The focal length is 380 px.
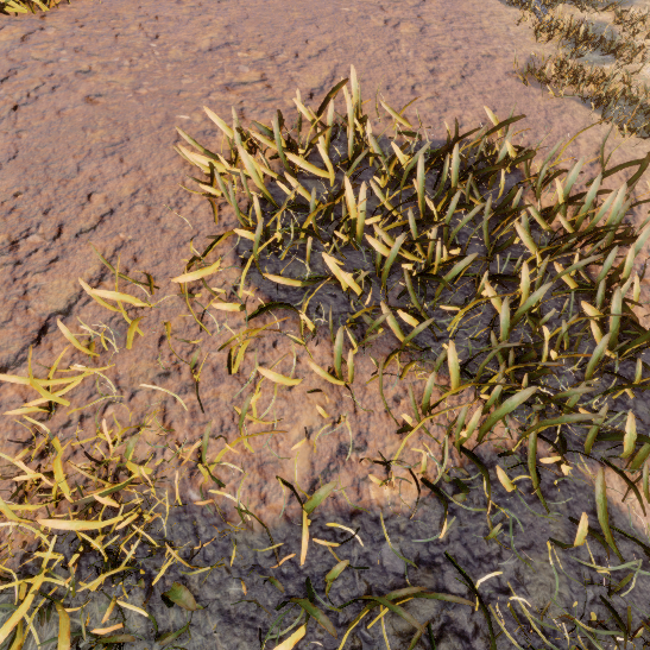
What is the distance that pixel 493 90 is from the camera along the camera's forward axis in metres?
6.52

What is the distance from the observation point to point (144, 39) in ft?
20.5

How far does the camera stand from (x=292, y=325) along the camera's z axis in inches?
153

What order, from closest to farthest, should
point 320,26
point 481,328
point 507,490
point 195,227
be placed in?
point 507,490, point 481,328, point 195,227, point 320,26

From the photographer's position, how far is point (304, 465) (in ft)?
10.7

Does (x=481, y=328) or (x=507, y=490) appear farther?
(x=481, y=328)

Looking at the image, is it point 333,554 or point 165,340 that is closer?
point 333,554

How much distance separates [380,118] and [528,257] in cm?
314

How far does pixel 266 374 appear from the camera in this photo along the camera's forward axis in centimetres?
303

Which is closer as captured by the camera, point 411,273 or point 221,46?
point 411,273

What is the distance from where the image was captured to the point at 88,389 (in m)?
3.42

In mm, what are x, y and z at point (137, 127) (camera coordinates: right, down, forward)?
(-2589, -2735, 5117)

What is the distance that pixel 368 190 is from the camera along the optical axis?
4.98 meters

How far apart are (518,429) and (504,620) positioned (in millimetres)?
1464

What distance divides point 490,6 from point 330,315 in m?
9.40

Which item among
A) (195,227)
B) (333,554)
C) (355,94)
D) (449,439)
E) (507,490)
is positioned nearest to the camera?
(333,554)

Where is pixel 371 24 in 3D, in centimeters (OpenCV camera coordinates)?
(95, -616, 744)

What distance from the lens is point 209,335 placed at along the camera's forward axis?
12.3 feet

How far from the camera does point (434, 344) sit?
156 inches

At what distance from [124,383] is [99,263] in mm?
1469

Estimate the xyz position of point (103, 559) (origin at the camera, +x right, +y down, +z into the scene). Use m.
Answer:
(-1.54, 1.62, 2.75)

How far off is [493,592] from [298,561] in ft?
4.87

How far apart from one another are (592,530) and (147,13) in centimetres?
978
